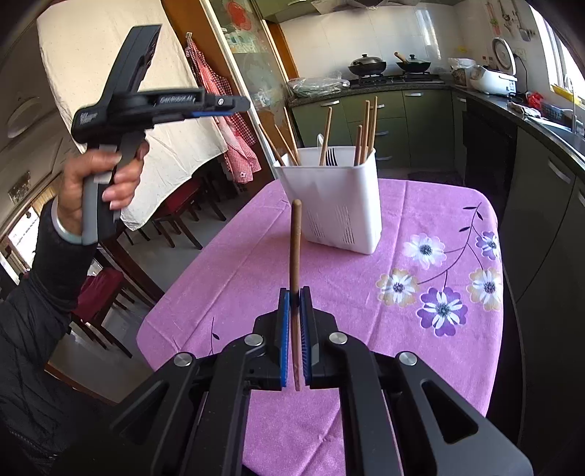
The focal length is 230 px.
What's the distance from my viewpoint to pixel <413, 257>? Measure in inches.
12 inches.
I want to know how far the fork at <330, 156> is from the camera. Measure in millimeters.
307 millimeters.
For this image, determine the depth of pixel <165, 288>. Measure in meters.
1.63 meters.
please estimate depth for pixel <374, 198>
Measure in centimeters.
29 centimeters.
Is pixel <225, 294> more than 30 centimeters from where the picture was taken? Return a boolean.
True
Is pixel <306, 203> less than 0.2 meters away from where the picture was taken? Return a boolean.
False
